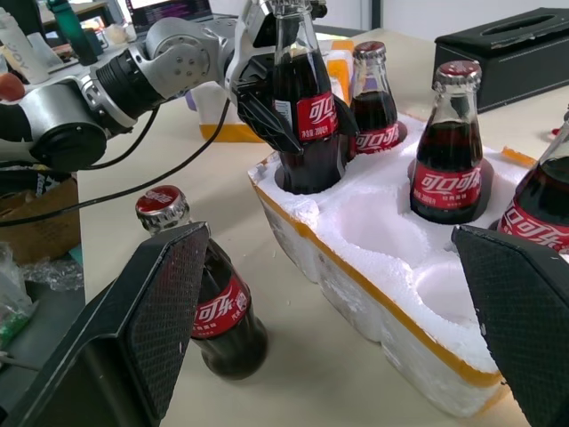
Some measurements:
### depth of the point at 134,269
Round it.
Roughly 7 cm.

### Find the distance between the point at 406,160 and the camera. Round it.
Roughly 31 cm.

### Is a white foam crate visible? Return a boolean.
True

